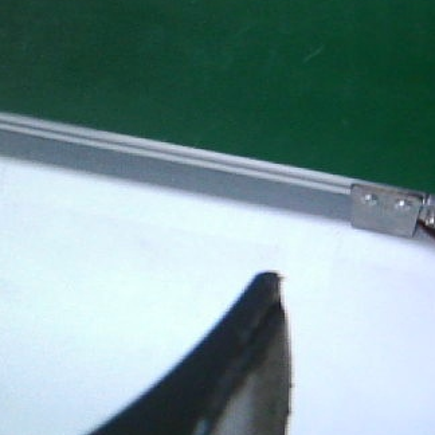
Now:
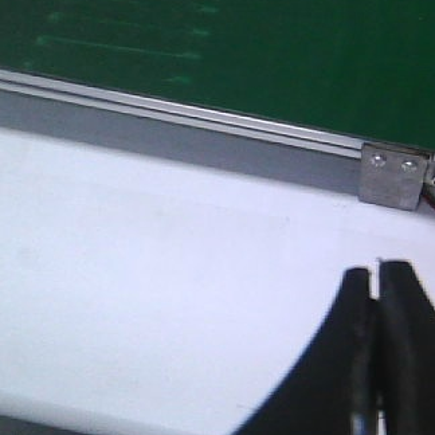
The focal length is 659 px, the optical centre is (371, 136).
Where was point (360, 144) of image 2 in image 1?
[349, 183]
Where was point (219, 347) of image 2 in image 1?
hidden
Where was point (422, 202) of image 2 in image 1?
[418, 230]
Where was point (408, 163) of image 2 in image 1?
[401, 203]
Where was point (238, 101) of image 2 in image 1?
[219, 138]
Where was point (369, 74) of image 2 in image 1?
[360, 105]
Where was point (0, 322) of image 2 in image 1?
out of view
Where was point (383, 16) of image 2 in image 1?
[375, 39]
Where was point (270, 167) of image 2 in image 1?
[259, 192]
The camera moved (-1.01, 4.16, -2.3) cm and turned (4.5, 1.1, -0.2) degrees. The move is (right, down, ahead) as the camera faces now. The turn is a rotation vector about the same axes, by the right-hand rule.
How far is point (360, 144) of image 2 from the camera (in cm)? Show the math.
Same point in image 1: (349, 183)
Lens distortion: small
Without the rotation = (349, 183) rotated by (-4.5, -1.1, 0.2) degrees = (336, 235)
Parallax in y = 235 - 144 = 91 px
Pixels from centre = 235 - 136 = 99 px
Depth = (focal length · move down - pixels from centre · move ahead) / parallax = (659 · 4.16 - 99 · (-2.3)) / 91 = (2741.44 - (-227.7)) / 91 = 2969.14 / 91 = 32.6 cm
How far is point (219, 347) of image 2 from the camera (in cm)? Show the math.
Same point in image 1: hidden, so can't triangulate
Estimated depth ≈ 33.8 cm
